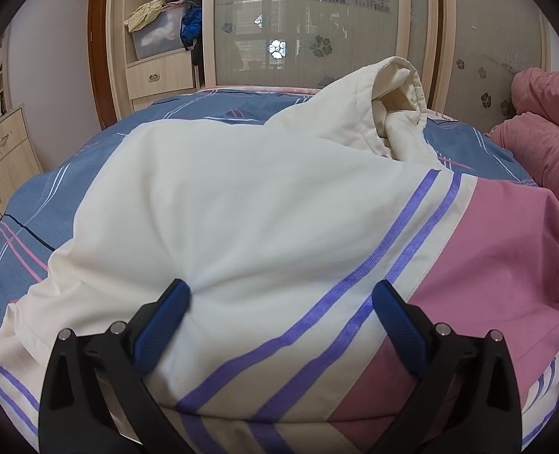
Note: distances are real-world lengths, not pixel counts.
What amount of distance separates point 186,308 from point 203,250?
1.26 inches

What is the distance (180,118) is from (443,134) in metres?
0.683

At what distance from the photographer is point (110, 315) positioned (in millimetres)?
92

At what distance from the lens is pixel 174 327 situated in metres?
0.089

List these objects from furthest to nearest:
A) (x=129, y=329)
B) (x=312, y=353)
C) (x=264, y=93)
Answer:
1. (x=264, y=93)
2. (x=312, y=353)
3. (x=129, y=329)

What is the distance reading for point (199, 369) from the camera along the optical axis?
0.080m

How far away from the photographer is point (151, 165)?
0.422ft

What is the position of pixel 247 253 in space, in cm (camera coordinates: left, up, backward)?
(1.6, -1.3, -10.9)

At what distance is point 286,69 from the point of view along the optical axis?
2.401 feet

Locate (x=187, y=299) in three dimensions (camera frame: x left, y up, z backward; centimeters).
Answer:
(4.7, -3.7, -10.3)

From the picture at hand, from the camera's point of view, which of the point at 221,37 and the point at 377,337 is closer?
the point at 377,337

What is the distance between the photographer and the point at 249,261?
0.108 meters

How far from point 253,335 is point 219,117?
13.14 inches

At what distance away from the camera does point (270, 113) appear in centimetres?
37.1

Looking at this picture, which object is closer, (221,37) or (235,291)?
(235,291)

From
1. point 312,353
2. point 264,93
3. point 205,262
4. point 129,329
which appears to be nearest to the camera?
point 129,329

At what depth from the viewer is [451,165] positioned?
326mm

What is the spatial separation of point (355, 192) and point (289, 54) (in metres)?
0.865

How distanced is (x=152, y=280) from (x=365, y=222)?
0.121m

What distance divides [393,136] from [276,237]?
0.822 ft

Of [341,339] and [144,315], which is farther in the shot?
[341,339]

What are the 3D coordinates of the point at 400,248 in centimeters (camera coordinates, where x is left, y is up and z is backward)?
(-6.9, -1.3, -11.5)

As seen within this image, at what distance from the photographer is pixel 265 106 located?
0.426 meters
